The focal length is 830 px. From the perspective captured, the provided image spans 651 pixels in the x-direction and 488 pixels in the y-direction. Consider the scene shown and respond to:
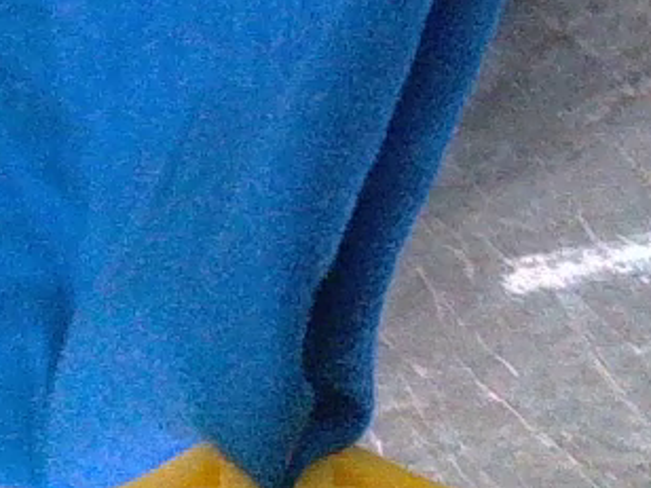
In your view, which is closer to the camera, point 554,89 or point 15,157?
point 554,89

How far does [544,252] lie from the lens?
0.17 meters

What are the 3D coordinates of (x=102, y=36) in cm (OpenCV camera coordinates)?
(-5.4, -5.0, 19.4)

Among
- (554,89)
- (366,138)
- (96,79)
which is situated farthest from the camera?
(96,79)

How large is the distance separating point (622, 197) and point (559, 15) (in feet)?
0.11

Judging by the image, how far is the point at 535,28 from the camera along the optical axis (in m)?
0.14

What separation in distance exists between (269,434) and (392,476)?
0.56 inches

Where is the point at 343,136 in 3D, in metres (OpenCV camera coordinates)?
(0.002, -0.013, 0.101)

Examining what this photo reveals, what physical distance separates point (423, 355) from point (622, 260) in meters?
0.06

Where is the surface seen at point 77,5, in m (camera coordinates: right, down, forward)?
(-0.061, -0.059, 0.196)

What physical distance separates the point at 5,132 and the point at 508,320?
137mm

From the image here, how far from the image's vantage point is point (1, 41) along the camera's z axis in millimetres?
212

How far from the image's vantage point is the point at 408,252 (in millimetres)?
185

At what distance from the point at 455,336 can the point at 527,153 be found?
5.0 centimetres

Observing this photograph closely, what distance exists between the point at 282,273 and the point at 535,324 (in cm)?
9.2

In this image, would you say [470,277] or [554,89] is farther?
[470,277]

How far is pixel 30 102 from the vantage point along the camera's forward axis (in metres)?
0.21

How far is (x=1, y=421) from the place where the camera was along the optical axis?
206 millimetres

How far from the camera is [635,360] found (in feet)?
0.54

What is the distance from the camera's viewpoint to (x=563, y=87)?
5.78 inches

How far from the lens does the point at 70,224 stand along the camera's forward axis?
21.1 centimetres

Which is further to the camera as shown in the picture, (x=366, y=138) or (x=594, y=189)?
(x=594, y=189)

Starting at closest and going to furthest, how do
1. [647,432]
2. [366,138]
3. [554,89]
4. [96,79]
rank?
[366,138]
[554,89]
[647,432]
[96,79]
